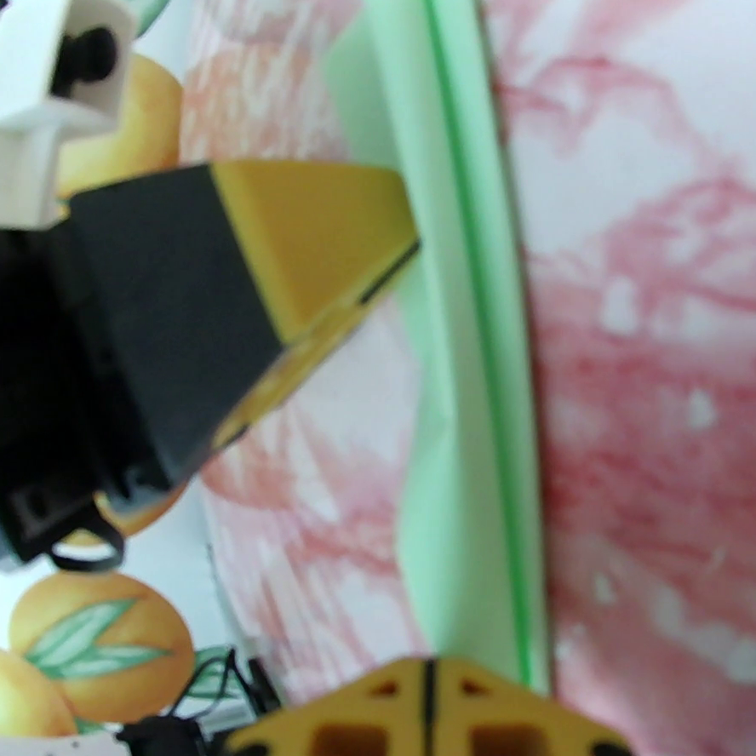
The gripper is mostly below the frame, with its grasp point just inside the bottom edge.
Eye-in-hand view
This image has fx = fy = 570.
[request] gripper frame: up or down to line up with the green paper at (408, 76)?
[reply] up
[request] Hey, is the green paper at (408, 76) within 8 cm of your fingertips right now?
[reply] no
